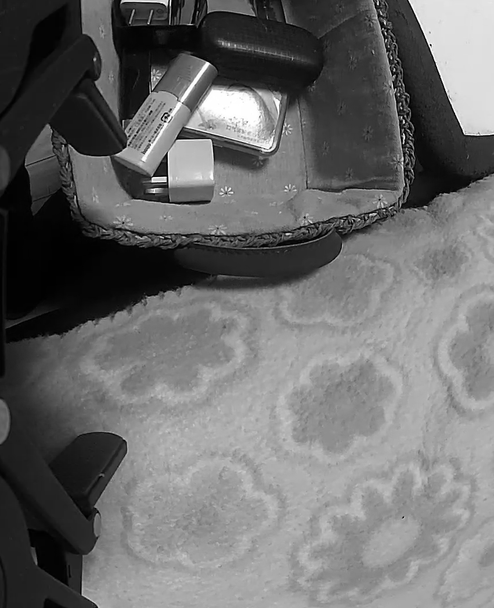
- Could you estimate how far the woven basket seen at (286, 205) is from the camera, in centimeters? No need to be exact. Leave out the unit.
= 23
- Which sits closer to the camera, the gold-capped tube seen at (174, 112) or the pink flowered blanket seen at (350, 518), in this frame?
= pink flowered blanket
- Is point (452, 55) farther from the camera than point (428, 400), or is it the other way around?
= point (452, 55)
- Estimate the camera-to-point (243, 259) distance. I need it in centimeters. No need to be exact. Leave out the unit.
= 19
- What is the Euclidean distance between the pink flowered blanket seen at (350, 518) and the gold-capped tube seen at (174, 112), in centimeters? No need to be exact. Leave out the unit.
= 23
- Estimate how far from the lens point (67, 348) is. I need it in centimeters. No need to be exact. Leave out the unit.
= 18
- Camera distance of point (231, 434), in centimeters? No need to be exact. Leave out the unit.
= 16
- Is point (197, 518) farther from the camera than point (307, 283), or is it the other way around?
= point (307, 283)
